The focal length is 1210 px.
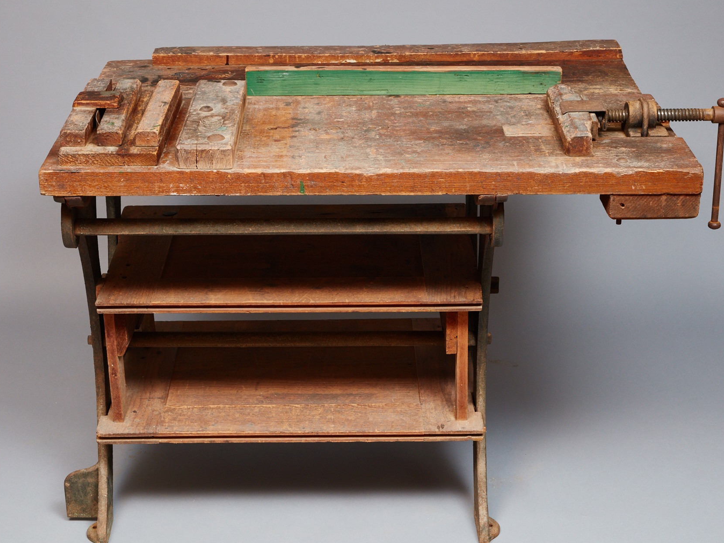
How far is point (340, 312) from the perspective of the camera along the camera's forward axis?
4.04m

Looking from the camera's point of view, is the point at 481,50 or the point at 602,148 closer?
the point at 602,148

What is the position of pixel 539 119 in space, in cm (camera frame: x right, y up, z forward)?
(52, 44, 353)

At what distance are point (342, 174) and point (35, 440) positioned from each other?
1.81 meters

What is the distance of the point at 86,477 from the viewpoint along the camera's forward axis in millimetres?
3858

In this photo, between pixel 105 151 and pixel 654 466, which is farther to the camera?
pixel 654 466

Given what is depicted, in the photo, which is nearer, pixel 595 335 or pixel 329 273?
pixel 329 273

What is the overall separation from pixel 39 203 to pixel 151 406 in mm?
1686

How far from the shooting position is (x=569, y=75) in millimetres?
3898

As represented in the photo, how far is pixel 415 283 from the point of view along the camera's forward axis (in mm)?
3567

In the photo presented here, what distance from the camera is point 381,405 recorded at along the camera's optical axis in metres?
3.84

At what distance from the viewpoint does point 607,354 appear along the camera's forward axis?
15.8 feet

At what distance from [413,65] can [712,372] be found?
5.73 ft

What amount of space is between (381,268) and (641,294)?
1.83 meters

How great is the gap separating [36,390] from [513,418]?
182 cm

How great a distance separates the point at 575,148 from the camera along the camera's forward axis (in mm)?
3245

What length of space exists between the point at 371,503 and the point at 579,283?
166 centimetres

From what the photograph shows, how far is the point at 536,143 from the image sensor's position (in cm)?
336

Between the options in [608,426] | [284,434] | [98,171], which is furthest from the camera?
[608,426]

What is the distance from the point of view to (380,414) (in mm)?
3797

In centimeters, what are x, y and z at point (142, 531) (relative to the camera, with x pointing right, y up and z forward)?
(-71, -84, 387)

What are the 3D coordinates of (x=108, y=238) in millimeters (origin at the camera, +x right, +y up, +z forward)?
(-898, 117, 4255)

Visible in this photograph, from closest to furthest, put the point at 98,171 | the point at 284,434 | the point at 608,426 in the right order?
the point at 98,171 < the point at 284,434 < the point at 608,426
